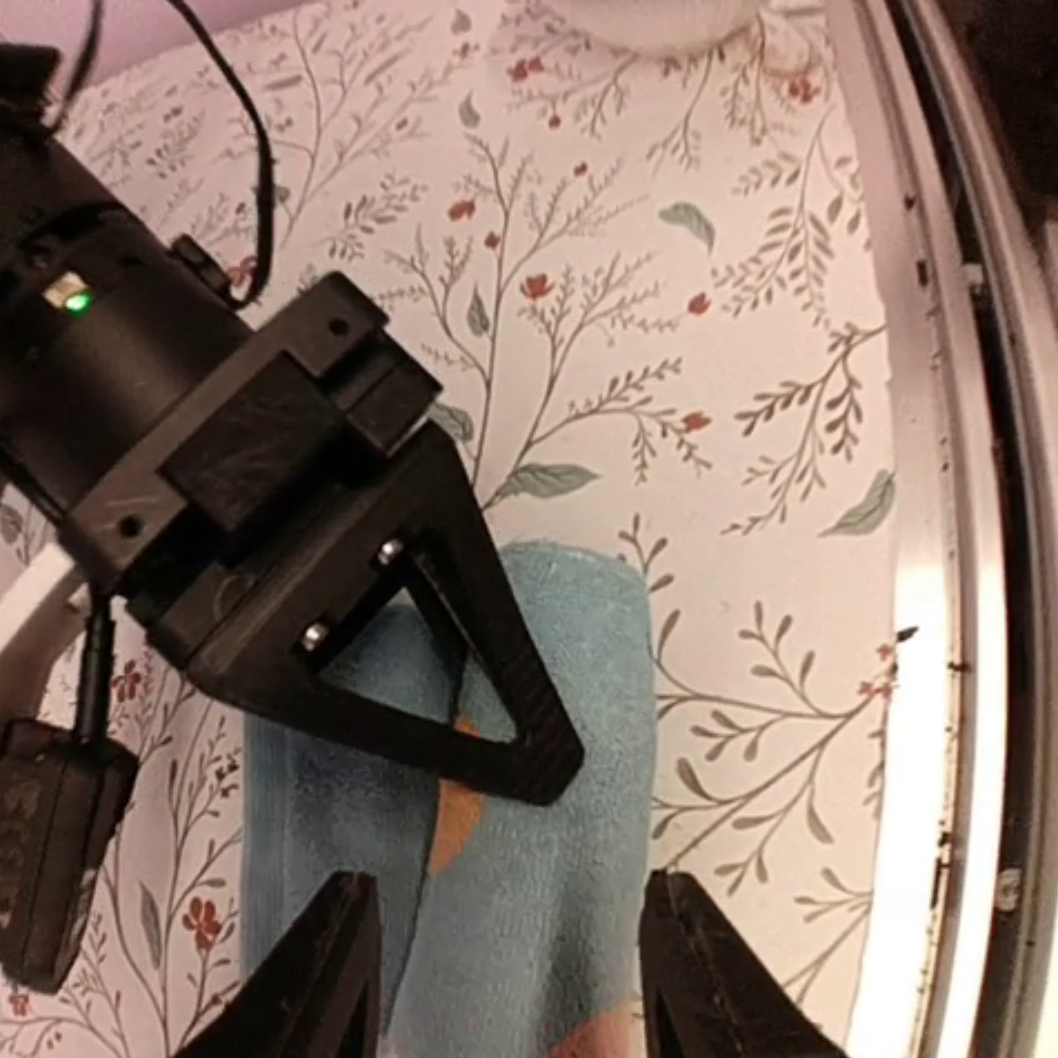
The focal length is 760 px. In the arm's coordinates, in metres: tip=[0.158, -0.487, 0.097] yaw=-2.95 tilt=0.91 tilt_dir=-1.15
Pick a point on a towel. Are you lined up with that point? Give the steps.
Towel: pixel (507, 894)
Spot straight below the gripper: (594, 884)
Offset right in the picture ≈ -0.018 m
Offset up in the picture ≈ -0.002 m
Picture right, in the arm's axes = (cos(yaw), sin(yaw)) = (cos(-2.95), sin(-2.95)) = (-0.982, -0.190)
Picture up, in the arm's axes = (-sin(yaw), cos(yaw)) = (0.190, -0.982)
Move = offset right * picture right + offset up * picture up = -0.018 * (-0.982, -0.190) + (-0.002) * (0.190, -0.982) = (0.017, 0.005) m
Target = tip + move = (0.158, -0.487) + (0.017, 0.005) = (0.175, -0.482) m
Length of the move = sqrt(0.017^2 + 0.005^2) = 0.018 m
Lined up (within 0.02 m)? 0.018 < 0.02, so yes
